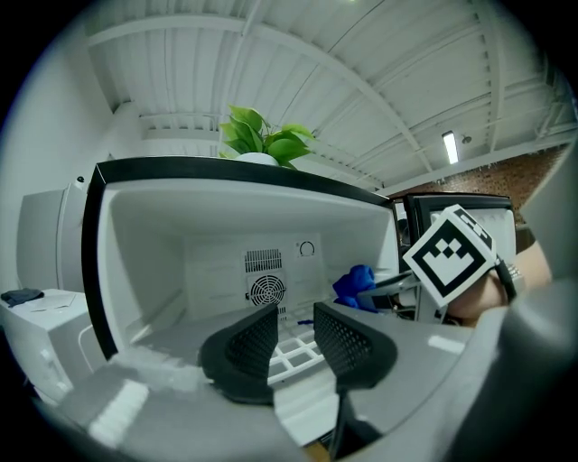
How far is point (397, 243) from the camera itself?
0.728 feet

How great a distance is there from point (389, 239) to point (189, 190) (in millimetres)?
297

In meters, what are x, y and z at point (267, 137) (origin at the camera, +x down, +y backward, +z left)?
(-0.187, -0.226, 0.051)

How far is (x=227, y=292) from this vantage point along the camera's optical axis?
0.263 meters

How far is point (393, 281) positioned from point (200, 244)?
0.367 m

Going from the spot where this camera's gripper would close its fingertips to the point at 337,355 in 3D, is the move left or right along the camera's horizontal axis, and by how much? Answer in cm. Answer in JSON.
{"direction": "right", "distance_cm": 1.9}

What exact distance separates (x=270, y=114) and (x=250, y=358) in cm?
226.9

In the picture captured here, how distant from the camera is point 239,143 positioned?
224mm

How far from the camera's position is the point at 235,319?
0.069m

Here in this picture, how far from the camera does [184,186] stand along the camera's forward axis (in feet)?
0.271

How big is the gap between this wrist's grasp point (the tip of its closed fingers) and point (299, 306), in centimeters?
26.7

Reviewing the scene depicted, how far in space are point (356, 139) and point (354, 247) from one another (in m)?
2.623

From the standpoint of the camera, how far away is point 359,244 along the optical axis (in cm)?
28.2

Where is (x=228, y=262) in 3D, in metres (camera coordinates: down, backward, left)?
(0.059, -0.274, 0.144)

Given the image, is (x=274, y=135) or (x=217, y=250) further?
(x=217, y=250)

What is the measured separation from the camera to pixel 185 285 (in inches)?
8.60

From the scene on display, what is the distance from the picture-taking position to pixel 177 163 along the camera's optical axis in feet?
0.256

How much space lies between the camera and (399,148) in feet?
6.799

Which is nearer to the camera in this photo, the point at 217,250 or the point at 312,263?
the point at 217,250

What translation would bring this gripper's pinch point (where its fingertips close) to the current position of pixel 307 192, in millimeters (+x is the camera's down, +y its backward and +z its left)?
(-96, -23, -5)

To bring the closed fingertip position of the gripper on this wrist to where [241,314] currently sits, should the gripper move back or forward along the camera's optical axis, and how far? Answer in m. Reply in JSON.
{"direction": "back", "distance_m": 0.033}

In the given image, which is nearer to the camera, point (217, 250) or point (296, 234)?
point (217, 250)

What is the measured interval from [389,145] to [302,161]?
5.915ft

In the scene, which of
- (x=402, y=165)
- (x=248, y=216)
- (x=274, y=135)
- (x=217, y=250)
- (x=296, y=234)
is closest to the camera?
(x=248, y=216)

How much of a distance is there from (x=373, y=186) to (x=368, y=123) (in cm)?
227.1

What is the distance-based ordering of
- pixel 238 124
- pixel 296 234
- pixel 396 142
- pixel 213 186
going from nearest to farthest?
pixel 213 186 → pixel 238 124 → pixel 296 234 → pixel 396 142

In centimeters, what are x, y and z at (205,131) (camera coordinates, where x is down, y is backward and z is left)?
(-158.2, -155.7, 135.7)
